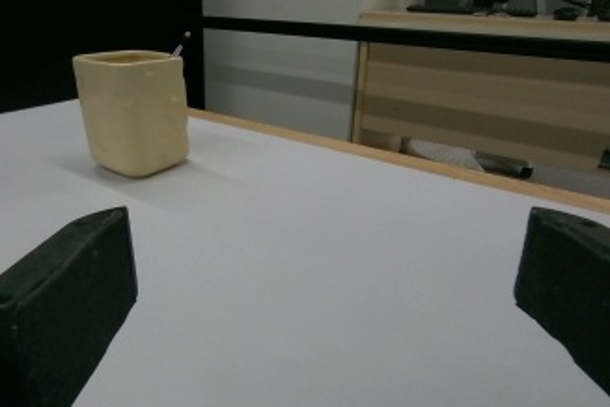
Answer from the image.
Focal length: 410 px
Question: Hey, how wide's the cup (centimeters)? Tell me briefly.
Answer: Something like 10 cm.

Question: Please report the distance between the lens and the cup. I need it in centimeters. Tell me briefly.
Answer: 36 cm.

